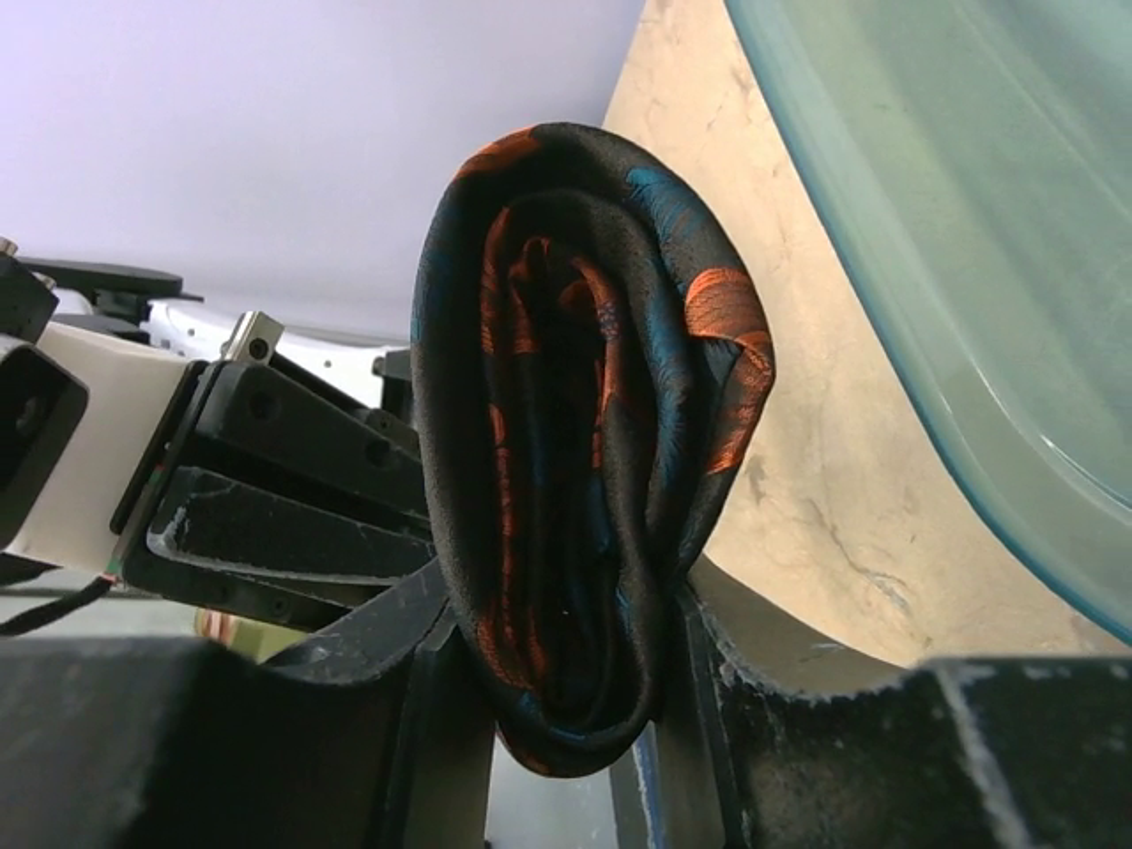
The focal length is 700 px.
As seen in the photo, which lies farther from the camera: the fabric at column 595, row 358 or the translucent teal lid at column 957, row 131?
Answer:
The translucent teal lid
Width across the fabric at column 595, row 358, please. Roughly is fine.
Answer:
4 cm
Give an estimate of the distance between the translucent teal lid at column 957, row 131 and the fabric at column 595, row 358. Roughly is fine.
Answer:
19 cm
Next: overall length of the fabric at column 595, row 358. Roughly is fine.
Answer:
7 cm
